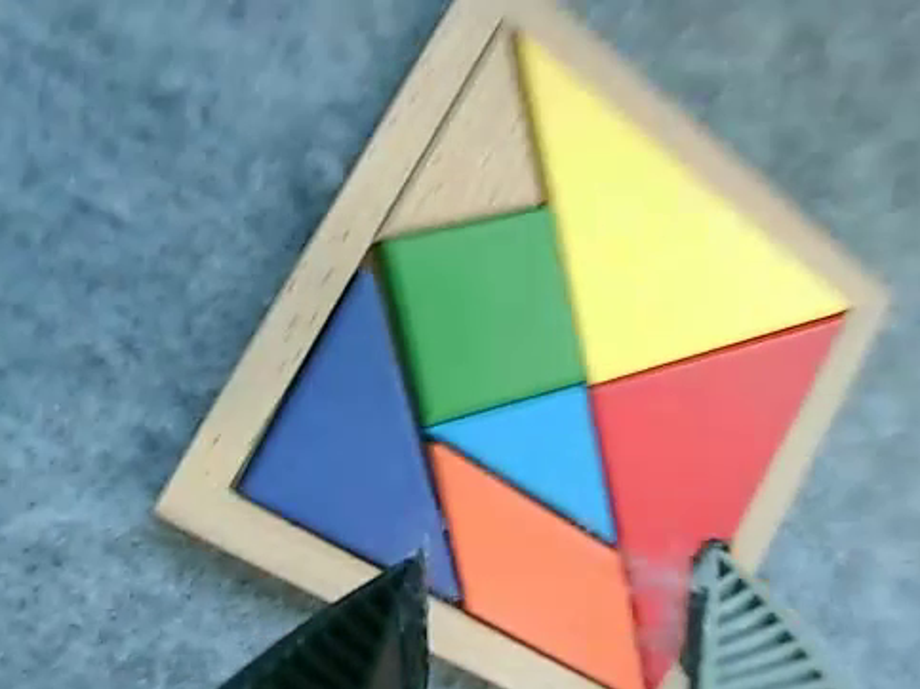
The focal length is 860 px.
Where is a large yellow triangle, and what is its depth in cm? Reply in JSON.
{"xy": [675, 275], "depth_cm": 18.0}
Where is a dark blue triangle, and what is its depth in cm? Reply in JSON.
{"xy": [340, 467], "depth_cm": 15.9}
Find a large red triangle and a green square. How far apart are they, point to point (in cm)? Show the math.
Large red triangle: pixel (690, 429), depth: about 18.4 cm
Green square: pixel (484, 322), depth: about 16.6 cm
Difference in the image plane: about 4.9 cm
Depth difference = 18.4 - 16.6 = 1.8 cm
Total distance = sqrt(difference in the image plane^2 + depth difference^2) = sqrt(4.9^2 + 1.8^2) = 5.2 cm
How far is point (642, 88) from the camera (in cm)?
17.5
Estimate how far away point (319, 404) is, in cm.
15.7
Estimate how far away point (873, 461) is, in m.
0.214
